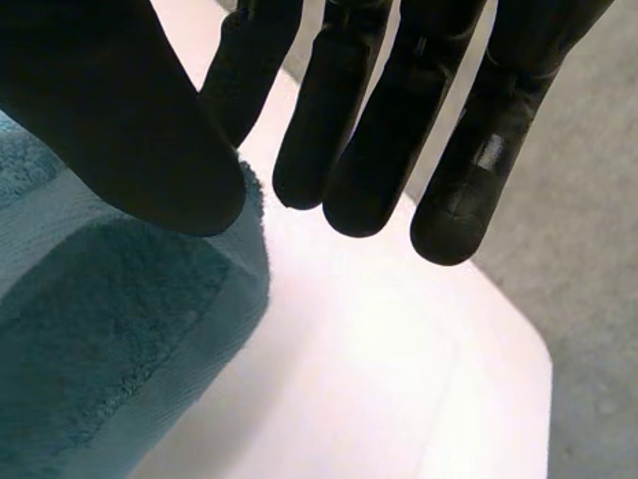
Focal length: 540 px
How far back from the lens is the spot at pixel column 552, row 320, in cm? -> 67.9 cm
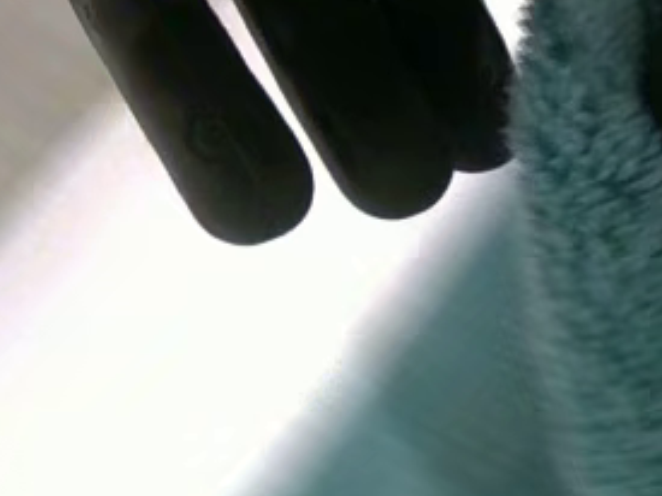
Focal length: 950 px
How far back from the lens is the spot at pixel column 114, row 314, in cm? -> 48.6 cm
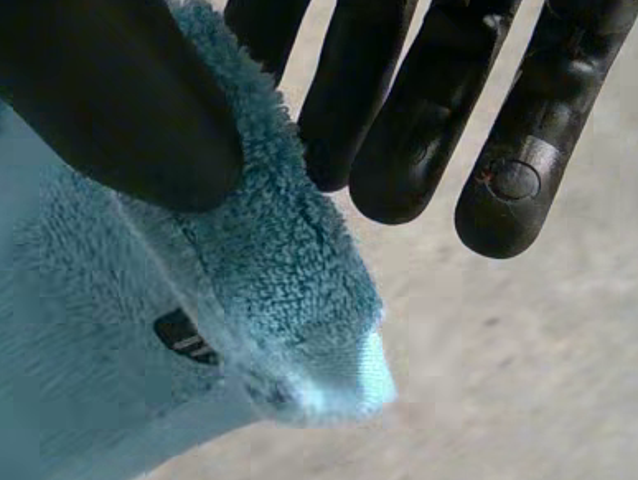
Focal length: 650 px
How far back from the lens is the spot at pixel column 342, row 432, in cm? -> 68.6 cm
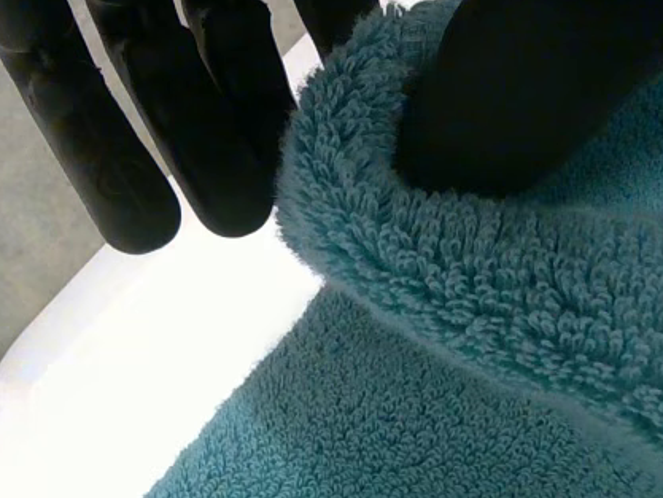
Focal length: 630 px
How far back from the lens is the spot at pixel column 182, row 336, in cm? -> 44.2 cm
